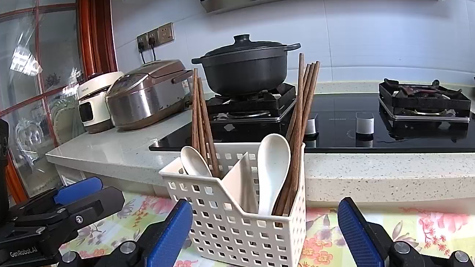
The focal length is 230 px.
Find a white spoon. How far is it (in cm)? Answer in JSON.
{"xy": [274, 149], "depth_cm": 23.7}
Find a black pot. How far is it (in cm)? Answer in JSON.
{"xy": [246, 67], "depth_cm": 49.0}
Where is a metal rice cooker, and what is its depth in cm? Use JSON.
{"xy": [153, 91], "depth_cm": 67.3}
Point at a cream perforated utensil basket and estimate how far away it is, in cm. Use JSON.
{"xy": [226, 233], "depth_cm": 24.2}
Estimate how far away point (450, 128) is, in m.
0.353
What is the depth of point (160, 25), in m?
0.902
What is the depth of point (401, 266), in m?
0.061
